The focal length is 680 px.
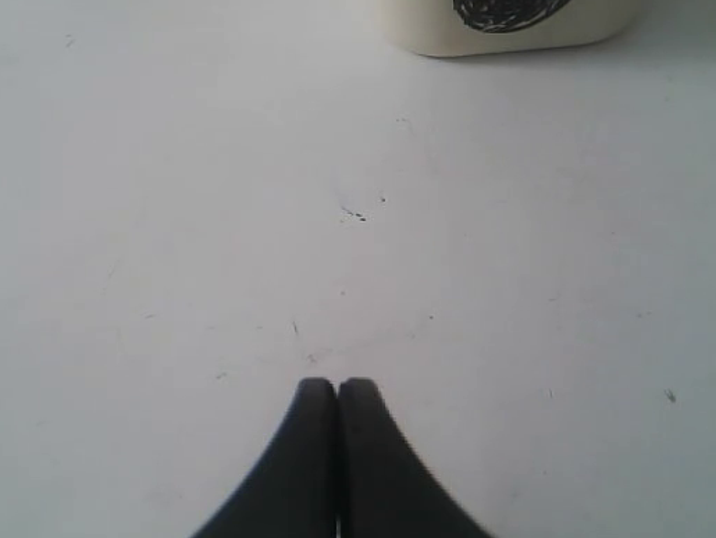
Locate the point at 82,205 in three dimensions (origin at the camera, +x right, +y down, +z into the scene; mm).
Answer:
(-138, -32, 336)

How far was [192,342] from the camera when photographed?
0.907 feet

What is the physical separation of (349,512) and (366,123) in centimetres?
30.8

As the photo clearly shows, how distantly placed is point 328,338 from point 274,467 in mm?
189

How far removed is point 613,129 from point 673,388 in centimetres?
15.6

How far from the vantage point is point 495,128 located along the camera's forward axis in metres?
0.366

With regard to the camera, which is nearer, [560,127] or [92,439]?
[92,439]

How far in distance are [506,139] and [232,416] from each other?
0.666ft

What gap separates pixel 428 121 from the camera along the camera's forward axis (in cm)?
37.2

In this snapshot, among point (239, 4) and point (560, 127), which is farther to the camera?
point (239, 4)

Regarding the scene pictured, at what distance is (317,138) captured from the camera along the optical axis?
36.6cm

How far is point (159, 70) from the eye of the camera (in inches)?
16.49

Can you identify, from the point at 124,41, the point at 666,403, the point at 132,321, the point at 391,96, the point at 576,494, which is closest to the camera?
the point at 576,494

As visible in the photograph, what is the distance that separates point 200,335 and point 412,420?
0.093 m

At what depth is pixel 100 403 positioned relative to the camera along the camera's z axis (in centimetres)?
25.9

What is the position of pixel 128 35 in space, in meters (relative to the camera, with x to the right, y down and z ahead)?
(-0.154, -0.157, 0.450)

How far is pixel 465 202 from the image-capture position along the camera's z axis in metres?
0.327

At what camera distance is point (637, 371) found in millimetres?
260

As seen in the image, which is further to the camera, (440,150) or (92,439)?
(440,150)

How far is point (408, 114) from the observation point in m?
0.377

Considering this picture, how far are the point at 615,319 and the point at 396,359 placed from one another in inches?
3.47

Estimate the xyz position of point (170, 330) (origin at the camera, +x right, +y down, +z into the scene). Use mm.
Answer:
(-78, 25, 281)

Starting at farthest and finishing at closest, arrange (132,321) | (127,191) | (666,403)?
(127,191) → (132,321) → (666,403)
